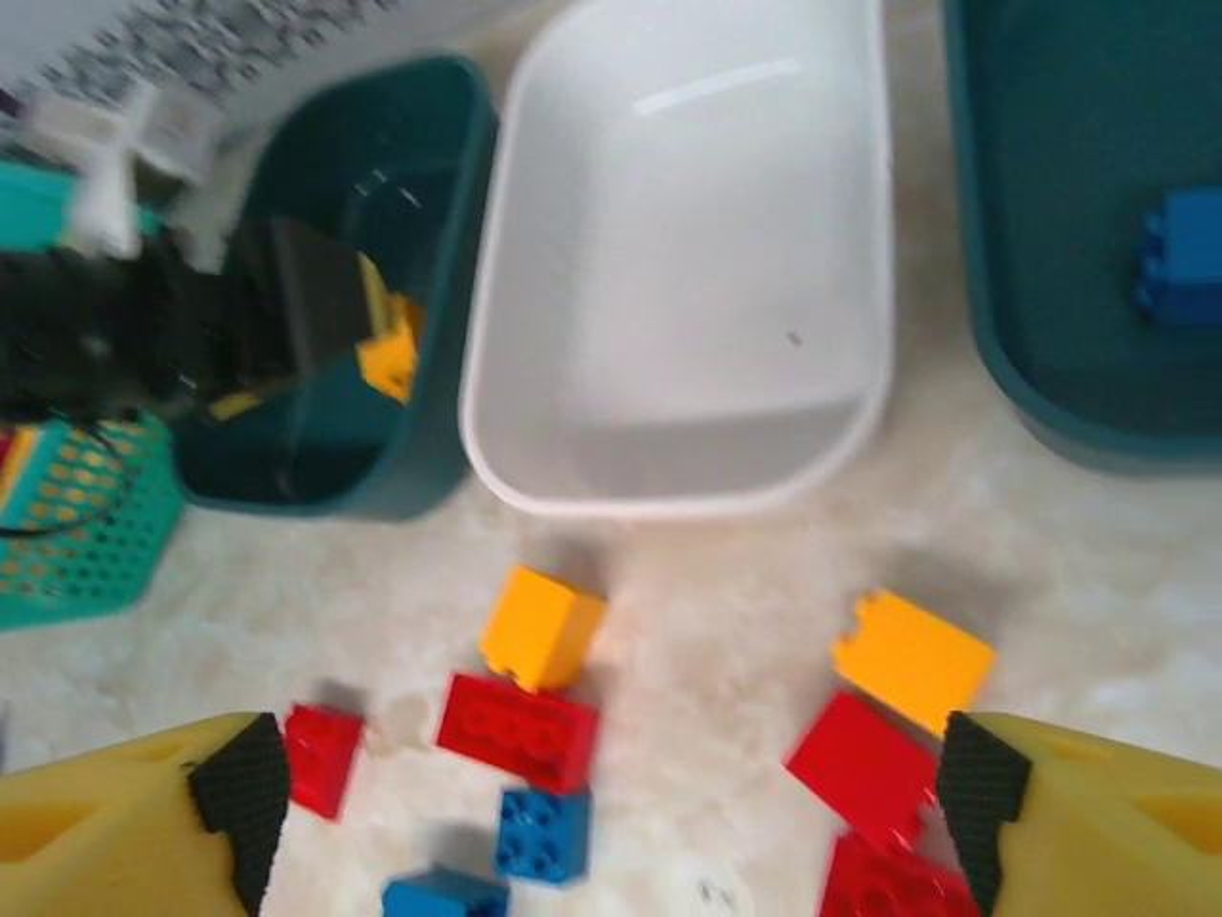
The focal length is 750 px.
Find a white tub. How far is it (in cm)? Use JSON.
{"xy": [688, 251], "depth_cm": 35.2}
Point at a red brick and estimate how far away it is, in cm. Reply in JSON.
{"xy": [518, 730], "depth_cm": 30.0}
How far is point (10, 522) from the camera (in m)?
0.356
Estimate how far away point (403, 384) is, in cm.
38.1
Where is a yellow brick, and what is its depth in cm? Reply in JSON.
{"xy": [545, 623], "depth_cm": 29.5}
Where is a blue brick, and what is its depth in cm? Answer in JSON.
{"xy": [1182, 251], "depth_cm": 23.0}
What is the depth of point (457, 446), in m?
0.353
